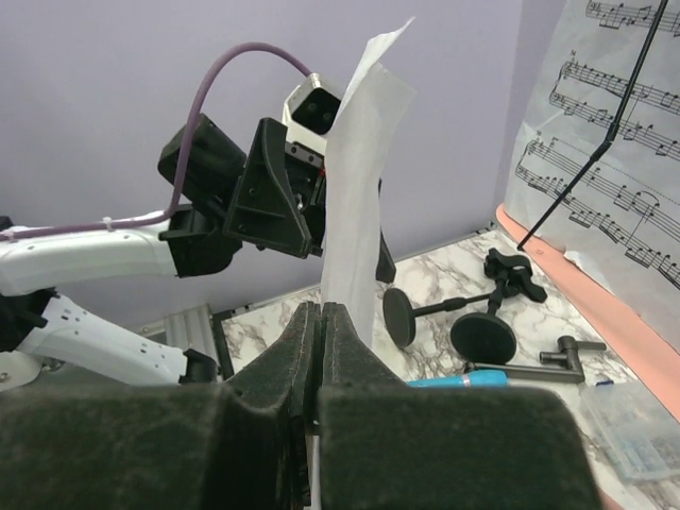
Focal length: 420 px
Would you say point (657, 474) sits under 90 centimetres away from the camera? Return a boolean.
true
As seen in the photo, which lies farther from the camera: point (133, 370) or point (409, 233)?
point (409, 233)
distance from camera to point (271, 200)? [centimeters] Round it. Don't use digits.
thirty-one centimetres
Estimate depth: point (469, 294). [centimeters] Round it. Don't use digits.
eighty-eight centimetres
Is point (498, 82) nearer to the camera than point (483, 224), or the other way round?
point (498, 82)
